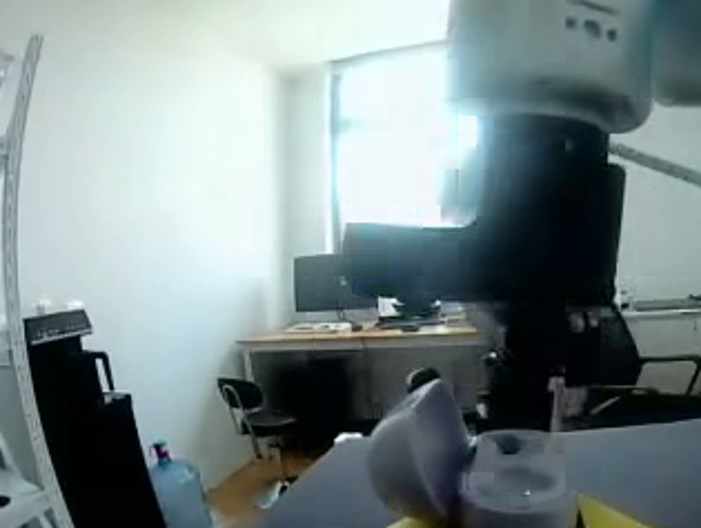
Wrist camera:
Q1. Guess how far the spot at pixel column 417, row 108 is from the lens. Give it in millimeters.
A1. 2768 millimeters

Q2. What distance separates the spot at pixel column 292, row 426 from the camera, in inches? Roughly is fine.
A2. 77 inches

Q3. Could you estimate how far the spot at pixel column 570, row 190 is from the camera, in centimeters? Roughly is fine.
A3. 16 centimeters

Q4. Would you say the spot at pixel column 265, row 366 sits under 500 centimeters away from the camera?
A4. yes

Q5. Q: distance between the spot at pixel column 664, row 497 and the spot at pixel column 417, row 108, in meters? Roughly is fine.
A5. 2.70 meters

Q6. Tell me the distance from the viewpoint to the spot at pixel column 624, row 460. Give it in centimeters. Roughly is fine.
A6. 46 centimeters

